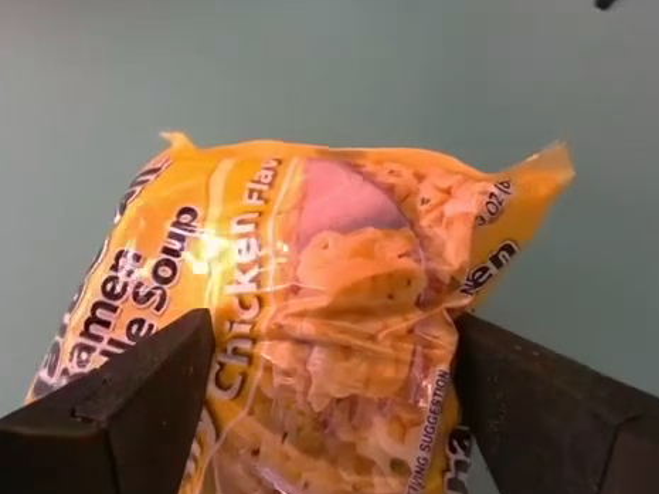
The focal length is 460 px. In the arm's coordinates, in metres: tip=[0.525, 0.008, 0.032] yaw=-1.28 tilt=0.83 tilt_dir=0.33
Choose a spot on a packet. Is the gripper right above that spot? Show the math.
Packet: pixel (312, 260)
Spot straight below the gripper: (330, 330)
Offset right in the image: about -0.004 m
Offset up in the image: about 0.005 m
Image right, in the arm's axes = (cos(yaw), sin(yaw)) = (cos(-1.28), sin(-1.28)) = (0.287, -0.958)
Image up, in the arm's axes = (-sin(yaw), cos(yaw)) = (0.958, 0.287)
Move = offset right * image right + offset up * image up = -0.004 * (0.287, -0.958) + 0.005 * (0.958, 0.287) = (0.004, 0.005) m
New position = tip + move = (0.525, 0.008) + (0.004, 0.005) = (0.529, 0.013) m
Distance to move = sqrt(0.004^2 + 0.005^2) = 0.006 m
Lined up (within 0.02 m)? 0.006 < 0.02, so yes
